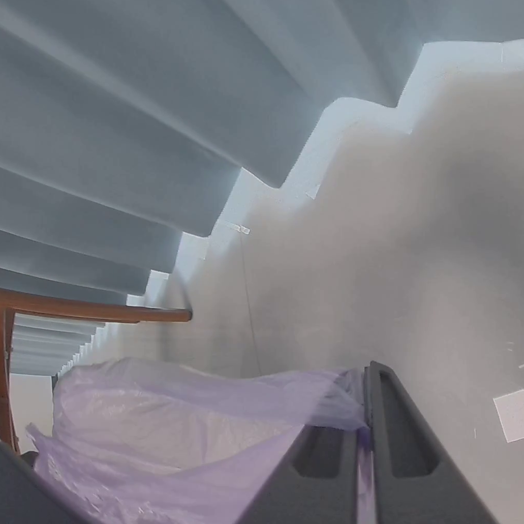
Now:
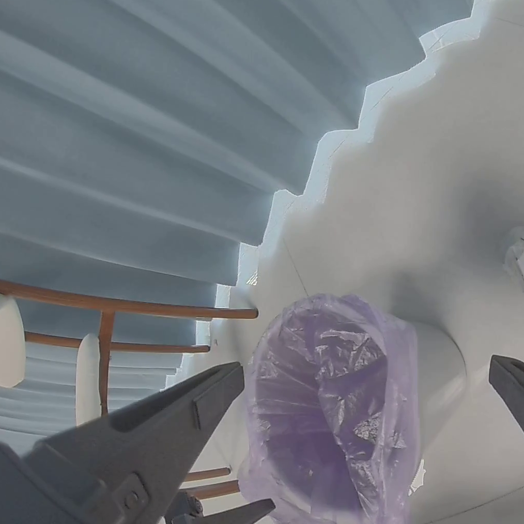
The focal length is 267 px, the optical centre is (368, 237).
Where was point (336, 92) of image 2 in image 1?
[381, 41]
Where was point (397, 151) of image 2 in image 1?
[449, 174]
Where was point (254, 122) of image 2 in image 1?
[219, 56]
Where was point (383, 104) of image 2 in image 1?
[446, 82]
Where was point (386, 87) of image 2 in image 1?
[461, 57]
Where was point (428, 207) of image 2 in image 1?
[475, 303]
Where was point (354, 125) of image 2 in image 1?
[391, 100]
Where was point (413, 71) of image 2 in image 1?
[510, 47]
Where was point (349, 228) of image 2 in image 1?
[336, 271]
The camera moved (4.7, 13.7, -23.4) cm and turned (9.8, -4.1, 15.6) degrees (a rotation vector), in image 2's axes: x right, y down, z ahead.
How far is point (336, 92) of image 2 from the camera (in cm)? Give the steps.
Same point in image 1: (381, 41)
Lens distortion: too large to triangulate
Depth ≈ 53.8 cm
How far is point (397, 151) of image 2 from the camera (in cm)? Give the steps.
Same point in image 1: (449, 174)
Lens distortion: small
Corrected for the turn = (449, 174) rotated by (-9.8, 4.1, -15.6) degrees = (453, 198)
Disparity in x = 453 - 397 = 56 px
Pixels from centre = 453 - 368 = 85 px
Depth = (focal length * move right - pixels from centre * move ahead) / disparity = (267 * 4.7 - 85 * (-23.4)) / 56 = (1254.9 - (-1989)) / 56 = 3243.9 / 56 = 57.9 cm
